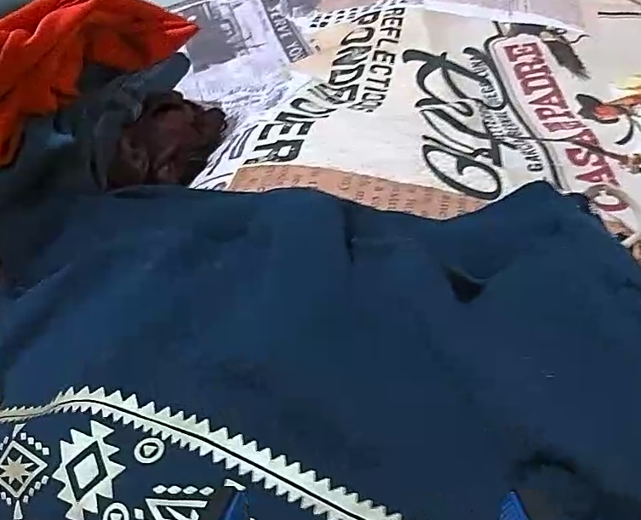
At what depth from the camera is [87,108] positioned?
1.068 feet

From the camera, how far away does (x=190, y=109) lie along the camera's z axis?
44.4cm

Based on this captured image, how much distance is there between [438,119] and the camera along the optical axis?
42.6cm

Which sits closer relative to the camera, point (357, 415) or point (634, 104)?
point (357, 415)

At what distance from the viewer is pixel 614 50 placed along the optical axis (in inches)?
19.32

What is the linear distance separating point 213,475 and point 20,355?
15.9 centimetres

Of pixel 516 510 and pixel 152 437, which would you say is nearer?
pixel 516 510

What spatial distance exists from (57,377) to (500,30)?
1.772ft

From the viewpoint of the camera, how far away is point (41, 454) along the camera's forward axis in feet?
0.60

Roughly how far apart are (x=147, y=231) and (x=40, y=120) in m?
0.11

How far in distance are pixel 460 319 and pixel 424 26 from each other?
458 mm

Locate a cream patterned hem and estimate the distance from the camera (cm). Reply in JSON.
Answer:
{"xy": [88, 471], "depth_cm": 17.3}

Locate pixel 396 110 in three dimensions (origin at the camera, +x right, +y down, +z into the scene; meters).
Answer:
(0.065, -0.137, 0.459)

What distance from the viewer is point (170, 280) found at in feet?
0.79

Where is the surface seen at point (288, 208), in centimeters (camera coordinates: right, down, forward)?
(-1.6, -2.6, 25.6)

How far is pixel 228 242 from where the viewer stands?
0.26 metres

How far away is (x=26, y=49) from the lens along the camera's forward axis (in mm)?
261

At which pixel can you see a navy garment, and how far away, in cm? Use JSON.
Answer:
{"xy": [351, 351], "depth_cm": 18.7}
